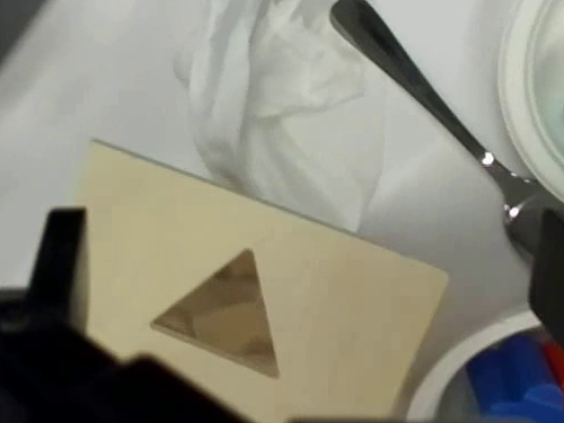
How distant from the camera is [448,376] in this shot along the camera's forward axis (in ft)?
1.25

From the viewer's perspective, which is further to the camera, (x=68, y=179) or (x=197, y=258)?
(x=68, y=179)

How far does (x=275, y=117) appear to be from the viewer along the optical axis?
0.38 meters

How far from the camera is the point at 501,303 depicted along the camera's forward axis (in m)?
0.43

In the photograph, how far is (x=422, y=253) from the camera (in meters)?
0.42

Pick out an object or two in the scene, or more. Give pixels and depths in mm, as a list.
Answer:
- metal utensil (404,58): 386 mm
- white plate (519,73): 370 mm
- crumpled tissue (267,29): 356 mm

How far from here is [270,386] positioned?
298mm

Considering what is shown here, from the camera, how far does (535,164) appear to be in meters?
0.38

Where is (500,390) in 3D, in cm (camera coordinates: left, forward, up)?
(-9.2, 38.6, -7.7)

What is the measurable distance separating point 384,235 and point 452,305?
4.8cm

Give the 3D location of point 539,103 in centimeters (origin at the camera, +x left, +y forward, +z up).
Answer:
(-11.1, 38.3, 4.8)

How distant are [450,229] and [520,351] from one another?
0.06 meters

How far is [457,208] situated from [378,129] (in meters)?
0.05

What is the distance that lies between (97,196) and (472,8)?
0.20 metres

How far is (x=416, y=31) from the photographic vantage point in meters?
0.38

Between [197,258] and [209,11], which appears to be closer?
[197,258]

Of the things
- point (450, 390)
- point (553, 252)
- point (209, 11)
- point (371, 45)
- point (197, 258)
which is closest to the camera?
point (553, 252)

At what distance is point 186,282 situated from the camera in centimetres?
28.7
